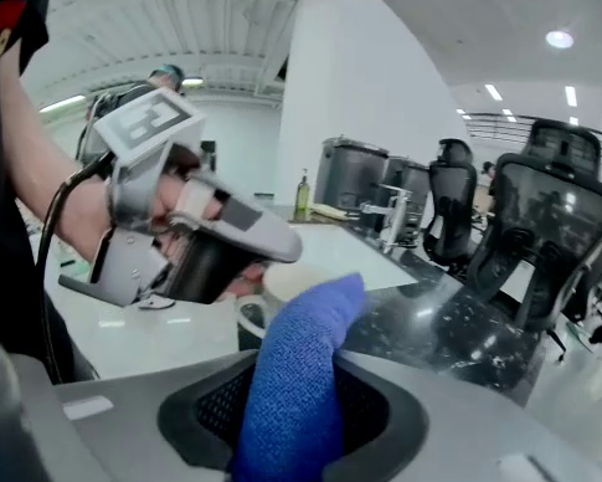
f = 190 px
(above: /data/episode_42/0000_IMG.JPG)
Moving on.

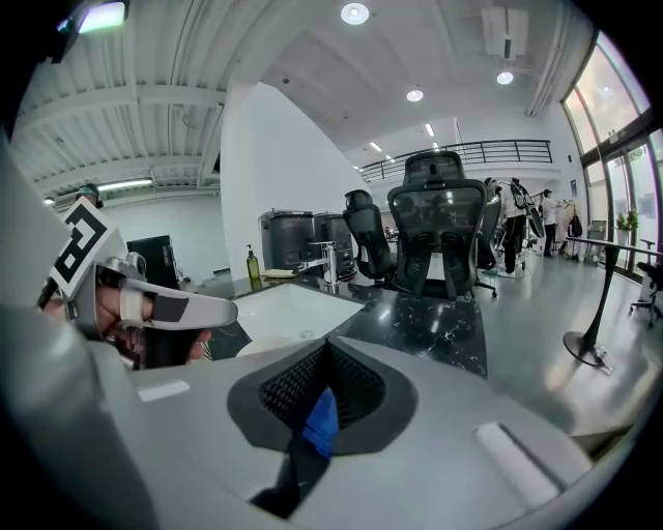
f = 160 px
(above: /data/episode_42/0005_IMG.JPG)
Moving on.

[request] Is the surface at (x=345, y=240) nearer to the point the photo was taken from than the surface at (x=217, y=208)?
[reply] Yes
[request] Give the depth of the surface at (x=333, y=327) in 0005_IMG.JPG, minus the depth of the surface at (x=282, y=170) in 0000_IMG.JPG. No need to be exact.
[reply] -3 feet
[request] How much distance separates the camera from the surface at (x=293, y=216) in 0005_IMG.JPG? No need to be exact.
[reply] Roughly 5 feet
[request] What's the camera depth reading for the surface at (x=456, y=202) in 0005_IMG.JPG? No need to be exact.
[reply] Roughly 2 feet
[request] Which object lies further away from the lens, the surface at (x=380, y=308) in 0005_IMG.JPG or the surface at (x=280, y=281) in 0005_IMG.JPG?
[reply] The surface at (x=280, y=281) in 0005_IMG.JPG
